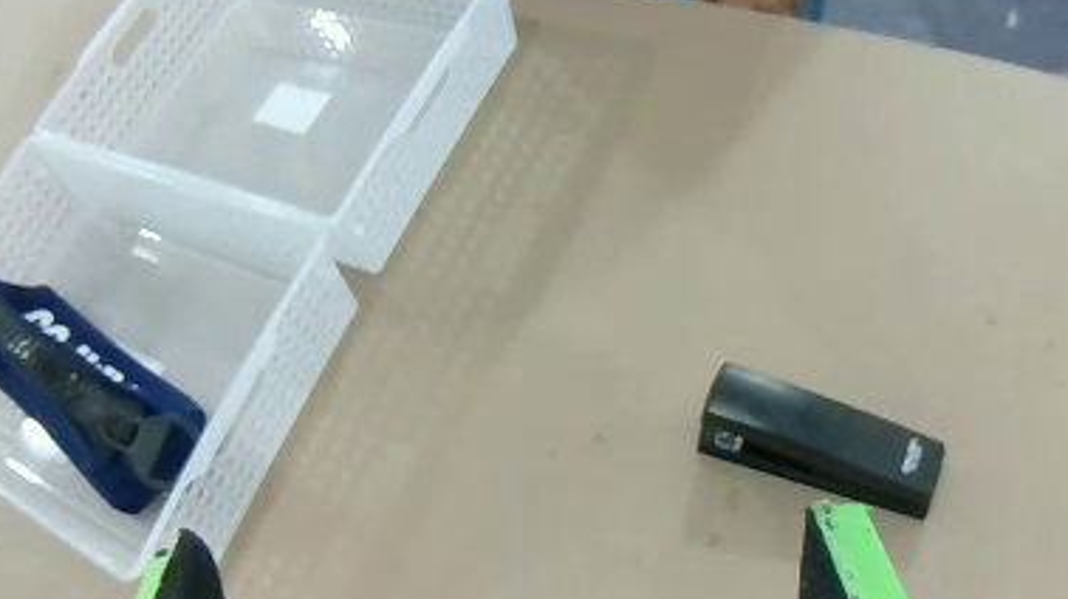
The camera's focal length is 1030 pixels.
Question: Depth-wise, which is further back, the black stapler seen at [767, 422] or the small white label seen at [289, 108]?
Answer: That's the small white label.

Question: How long is the black stapler seen at [767, 422] in actual size?
Answer: Roughly 4.4 inches.

Question: Determine the distance from the small white label seen at [289, 108] to the black stapler seen at [767, 422].
Answer: 16.3 inches or so.

